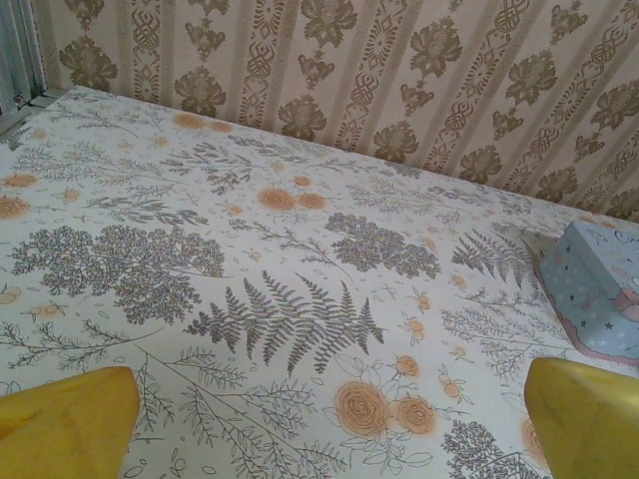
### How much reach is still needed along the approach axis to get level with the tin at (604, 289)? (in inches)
9.2 in

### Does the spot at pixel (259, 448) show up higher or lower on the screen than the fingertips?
lower

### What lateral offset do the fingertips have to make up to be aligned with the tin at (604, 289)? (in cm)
right: 26.0 cm

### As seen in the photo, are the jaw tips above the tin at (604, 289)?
no

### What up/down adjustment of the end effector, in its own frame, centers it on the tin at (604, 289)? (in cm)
down: 12.7 cm

